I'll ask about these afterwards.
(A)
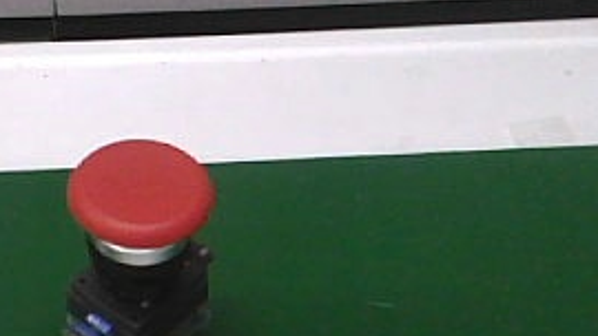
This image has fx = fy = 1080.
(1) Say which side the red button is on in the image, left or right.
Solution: Left
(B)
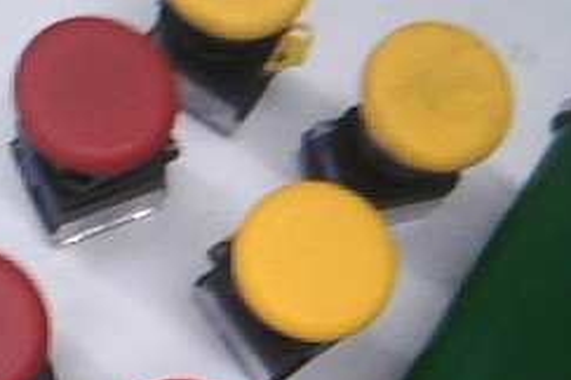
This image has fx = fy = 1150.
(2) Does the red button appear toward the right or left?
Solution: Left
